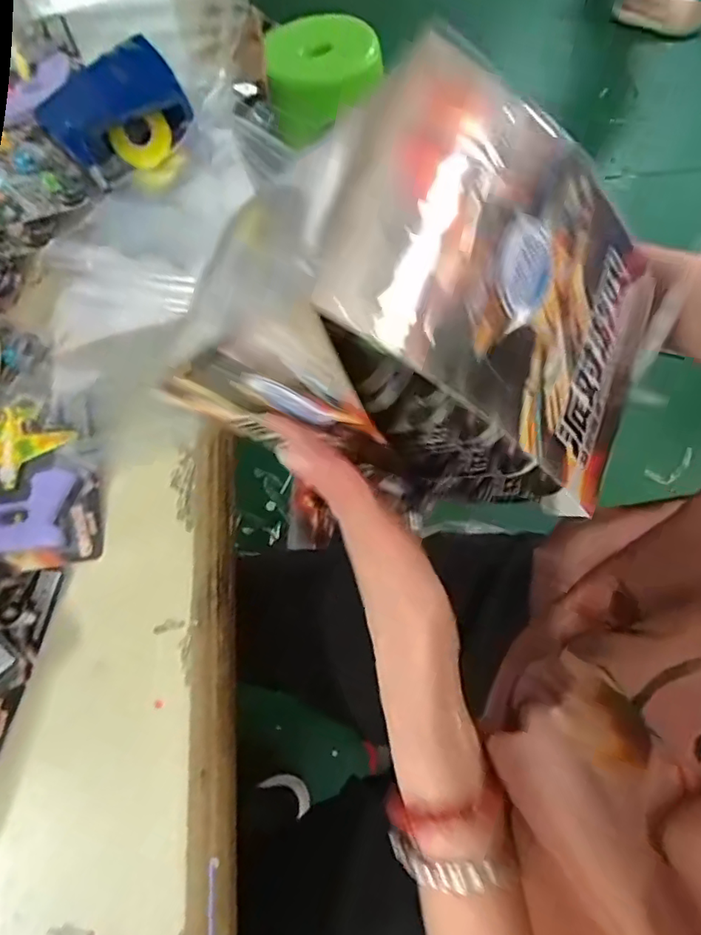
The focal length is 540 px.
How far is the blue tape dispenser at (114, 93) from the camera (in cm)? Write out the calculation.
Edge pixels: (55, 142), (174, 73)
Actual size ≈ 13.8 cm
Apparent size = √((174 - 55)² + (142 - 73)²) = 138 px
Distance = focal length · actual size / apparent size = 540 · 13.8 / 138 = 54.0 cm
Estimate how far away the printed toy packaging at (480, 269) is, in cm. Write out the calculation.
Edge pixels: (428, 28), (590, 513)
Actual size ≈ 23.7 cm
Apparent size = √((590 - 428)² + (513 - 28)²) = 511 px
Distance = focal length · actual size / apparent size = 540 · 23.7 / 511 = 25.0 cm
